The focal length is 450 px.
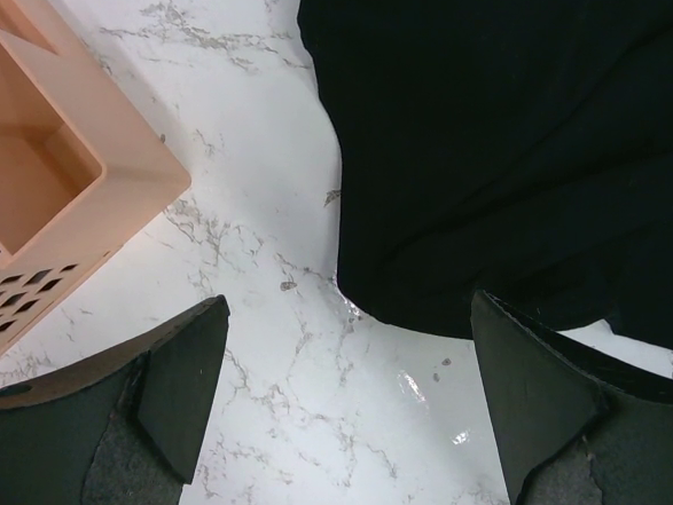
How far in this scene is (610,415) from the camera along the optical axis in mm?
68

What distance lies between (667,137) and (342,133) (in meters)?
0.172

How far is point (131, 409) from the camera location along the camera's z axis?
0.087 meters

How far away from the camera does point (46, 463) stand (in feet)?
0.208

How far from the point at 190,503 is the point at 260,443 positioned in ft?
0.221

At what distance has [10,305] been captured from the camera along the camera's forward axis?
256 millimetres

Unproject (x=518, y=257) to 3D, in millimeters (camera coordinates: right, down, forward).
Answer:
(93, 2, 225)

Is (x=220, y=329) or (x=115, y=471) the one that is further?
(x=220, y=329)

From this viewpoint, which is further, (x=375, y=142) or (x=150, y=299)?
(x=150, y=299)

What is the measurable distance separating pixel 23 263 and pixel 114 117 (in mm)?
87

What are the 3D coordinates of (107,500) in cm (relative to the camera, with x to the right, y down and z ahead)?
(-4.0, 4.3, 7.9)

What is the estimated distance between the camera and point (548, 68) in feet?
0.710

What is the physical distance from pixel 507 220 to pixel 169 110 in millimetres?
212

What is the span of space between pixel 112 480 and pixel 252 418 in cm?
22.8

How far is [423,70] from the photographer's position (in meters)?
0.236

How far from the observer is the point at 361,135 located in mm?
256

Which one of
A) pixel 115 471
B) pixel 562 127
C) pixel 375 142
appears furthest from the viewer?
pixel 375 142

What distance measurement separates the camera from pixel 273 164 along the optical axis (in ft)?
0.910

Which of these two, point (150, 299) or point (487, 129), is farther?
point (150, 299)

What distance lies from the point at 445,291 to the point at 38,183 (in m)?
0.231

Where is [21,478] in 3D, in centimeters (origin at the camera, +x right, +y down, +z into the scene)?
(-4.2, 3.0, 6.1)

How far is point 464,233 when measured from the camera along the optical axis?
0.773 ft

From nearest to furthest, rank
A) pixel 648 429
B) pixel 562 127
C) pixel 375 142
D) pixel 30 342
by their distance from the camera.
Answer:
pixel 648 429 → pixel 562 127 → pixel 375 142 → pixel 30 342
